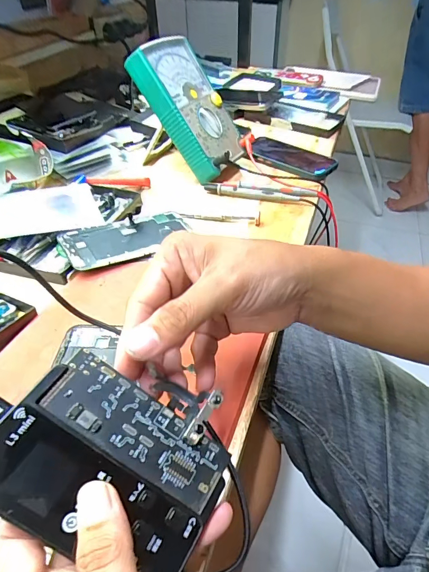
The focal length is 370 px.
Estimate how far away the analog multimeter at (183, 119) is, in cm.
48.8
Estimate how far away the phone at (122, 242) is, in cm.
39.6
